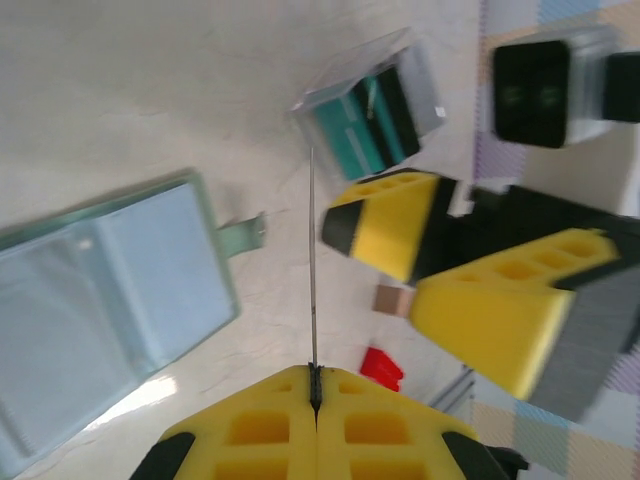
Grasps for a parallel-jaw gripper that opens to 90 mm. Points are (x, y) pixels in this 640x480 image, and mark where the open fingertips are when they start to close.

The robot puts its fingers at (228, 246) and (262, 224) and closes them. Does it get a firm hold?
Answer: Yes

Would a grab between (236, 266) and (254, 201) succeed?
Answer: Yes

